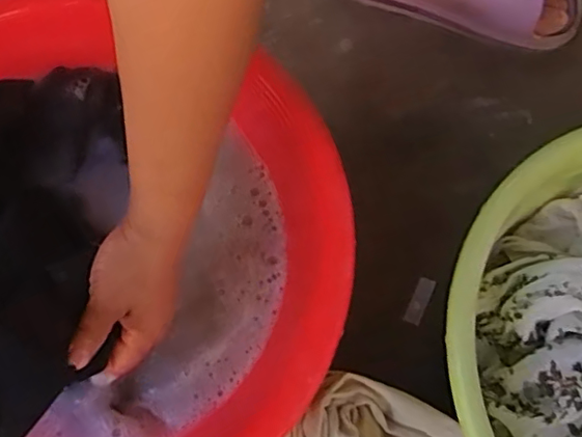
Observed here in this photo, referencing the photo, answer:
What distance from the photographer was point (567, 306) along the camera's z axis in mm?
441

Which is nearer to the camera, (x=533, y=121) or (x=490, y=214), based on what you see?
(x=490, y=214)

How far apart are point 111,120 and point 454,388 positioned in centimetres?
32.0

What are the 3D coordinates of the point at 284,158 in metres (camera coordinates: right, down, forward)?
(-0.007, -0.043, 0.425)

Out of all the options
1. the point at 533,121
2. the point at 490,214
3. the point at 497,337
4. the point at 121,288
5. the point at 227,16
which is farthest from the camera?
the point at 533,121

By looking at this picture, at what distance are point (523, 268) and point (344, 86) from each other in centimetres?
22.4

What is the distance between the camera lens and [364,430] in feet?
1.423

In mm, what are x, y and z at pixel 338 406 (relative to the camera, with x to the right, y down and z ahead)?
(30, 128, 430)

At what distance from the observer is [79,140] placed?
0.465m

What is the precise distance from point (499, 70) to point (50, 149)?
0.405m

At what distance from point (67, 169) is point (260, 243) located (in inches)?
6.33

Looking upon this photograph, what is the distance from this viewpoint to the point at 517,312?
0.452 metres

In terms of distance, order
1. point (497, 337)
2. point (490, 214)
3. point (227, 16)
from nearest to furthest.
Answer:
1. point (227, 16)
2. point (490, 214)
3. point (497, 337)

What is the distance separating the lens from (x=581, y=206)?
476 mm

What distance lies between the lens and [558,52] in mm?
585

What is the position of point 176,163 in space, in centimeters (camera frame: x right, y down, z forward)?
(-6.6, -3.1, 33.4)

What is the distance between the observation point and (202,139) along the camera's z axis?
0.329 meters

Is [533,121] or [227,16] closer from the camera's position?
[227,16]

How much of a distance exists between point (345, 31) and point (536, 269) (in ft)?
0.901

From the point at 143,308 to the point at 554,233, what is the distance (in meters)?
0.328

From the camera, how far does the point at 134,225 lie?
37.6cm

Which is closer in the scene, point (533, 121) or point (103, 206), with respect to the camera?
point (103, 206)

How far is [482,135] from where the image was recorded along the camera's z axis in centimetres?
57.6
